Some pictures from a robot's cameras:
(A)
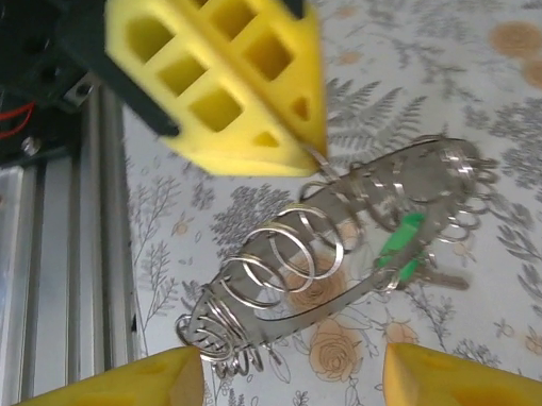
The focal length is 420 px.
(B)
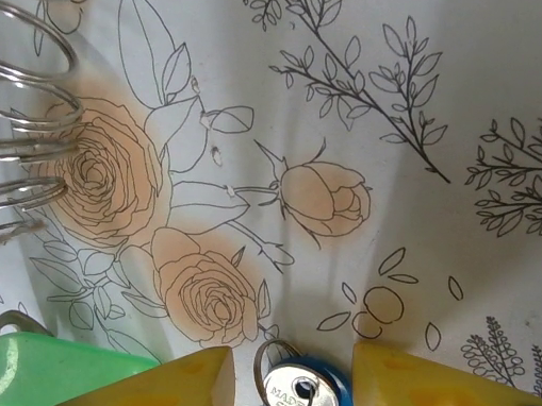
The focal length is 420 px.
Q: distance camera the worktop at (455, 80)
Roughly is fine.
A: Approx. 7 cm.
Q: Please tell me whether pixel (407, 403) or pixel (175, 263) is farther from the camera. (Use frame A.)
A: Pixel (175, 263).
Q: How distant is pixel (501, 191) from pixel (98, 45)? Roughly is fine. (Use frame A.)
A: Approx. 25 cm.
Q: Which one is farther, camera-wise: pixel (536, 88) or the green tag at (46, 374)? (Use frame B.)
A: The green tag at (46, 374).
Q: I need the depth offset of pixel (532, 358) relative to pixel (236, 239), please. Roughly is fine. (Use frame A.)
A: Approx. -7 cm.
